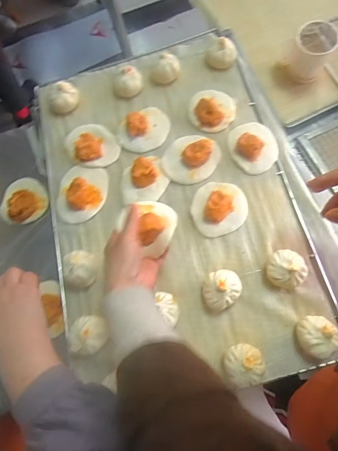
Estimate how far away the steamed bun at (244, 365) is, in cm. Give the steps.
Edge pixels: (244, 343), (244, 388)
Physical span ≈ 6.0 cm
Span in pixels = 388 - 343 = 45 px
Focal length ≈ 310 px
Distance = focal length × physical span / span in pixels = 310 × 6.0 / 45 = 41.3 cm
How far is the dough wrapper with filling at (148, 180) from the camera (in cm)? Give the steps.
Edge pixels: (121, 180), (169, 180)
Physical span ≈ 8.0 cm
Span in pixels = 169 - 121 = 48 px
Distance = focal length × physical span / span in pixels = 310 × 8.0 / 48 = 51.7 cm
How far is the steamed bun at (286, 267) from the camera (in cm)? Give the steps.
Edge pixels: (264, 269), (308, 269)
Physical span ≈ 6.5 cm
Span in pixels = 308 - 264 = 44 px
Distance = focal length × physical span / span in pixels = 310 × 6.5 / 44 = 45.8 cm
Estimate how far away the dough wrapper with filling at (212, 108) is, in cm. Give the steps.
Edge pixels: (188, 111), (236, 111)
Physical span ≈ 8.6 cm
Span in pixels = 236 - 188 = 48 px
Distance = focal length × physical span / span in pixels = 310 × 8.6 / 48 = 55.5 cm
